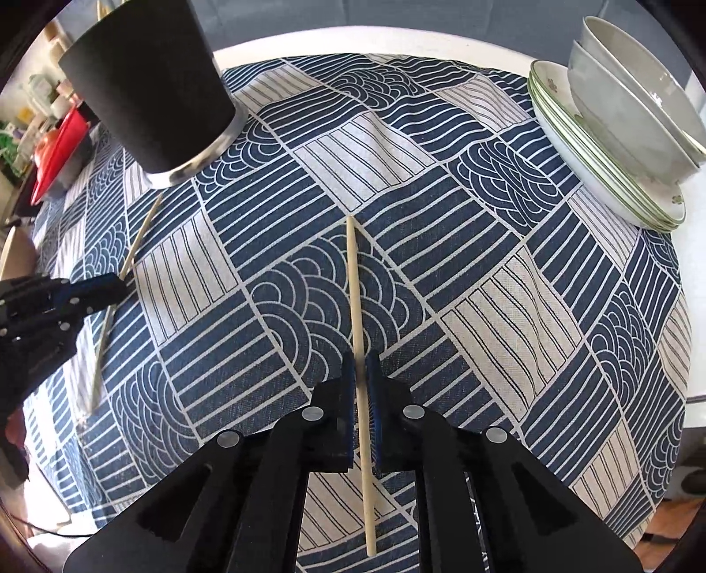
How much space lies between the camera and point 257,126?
0.189 meters

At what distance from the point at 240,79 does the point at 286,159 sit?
7.27 inches

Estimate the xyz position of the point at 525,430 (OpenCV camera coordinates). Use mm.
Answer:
(94, 74, 111)

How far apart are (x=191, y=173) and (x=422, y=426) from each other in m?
0.232

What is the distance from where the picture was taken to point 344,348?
133 millimetres

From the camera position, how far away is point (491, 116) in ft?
0.580

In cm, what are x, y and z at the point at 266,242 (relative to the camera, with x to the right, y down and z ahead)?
(-5.1, -3.0, 15.4)

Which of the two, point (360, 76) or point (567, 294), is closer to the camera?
point (567, 294)

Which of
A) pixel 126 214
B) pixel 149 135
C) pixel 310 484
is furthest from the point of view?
pixel 126 214

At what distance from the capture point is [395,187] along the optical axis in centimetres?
15.8

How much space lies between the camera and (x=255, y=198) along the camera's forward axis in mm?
165

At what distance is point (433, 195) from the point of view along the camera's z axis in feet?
0.509

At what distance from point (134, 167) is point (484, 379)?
36.2cm

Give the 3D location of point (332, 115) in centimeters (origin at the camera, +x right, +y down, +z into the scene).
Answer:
(-1.6, -14.4, 18.6)

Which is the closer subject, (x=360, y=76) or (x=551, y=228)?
(x=551, y=228)

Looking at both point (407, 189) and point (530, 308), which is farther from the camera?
point (407, 189)

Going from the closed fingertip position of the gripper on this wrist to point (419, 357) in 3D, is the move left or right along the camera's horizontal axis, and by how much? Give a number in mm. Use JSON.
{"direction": "right", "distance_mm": 32}

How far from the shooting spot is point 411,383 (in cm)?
12.6

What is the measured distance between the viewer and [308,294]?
0.468 ft

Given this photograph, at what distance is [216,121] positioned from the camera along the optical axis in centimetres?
16.8

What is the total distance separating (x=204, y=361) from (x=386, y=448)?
116 mm

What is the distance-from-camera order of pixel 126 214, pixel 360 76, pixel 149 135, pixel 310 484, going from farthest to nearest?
pixel 360 76 → pixel 126 214 → pixel 149 135 → pixel 310 484

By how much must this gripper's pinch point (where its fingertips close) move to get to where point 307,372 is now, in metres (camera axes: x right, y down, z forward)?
(-0.023, 0.003, 0.002)

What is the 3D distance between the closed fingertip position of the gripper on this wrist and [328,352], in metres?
0.015

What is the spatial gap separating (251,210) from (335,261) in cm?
6.9

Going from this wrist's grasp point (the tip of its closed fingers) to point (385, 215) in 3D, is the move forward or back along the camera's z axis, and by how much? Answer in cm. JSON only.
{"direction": "forward", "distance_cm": 2.4}

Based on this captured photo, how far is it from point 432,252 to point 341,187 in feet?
0.228
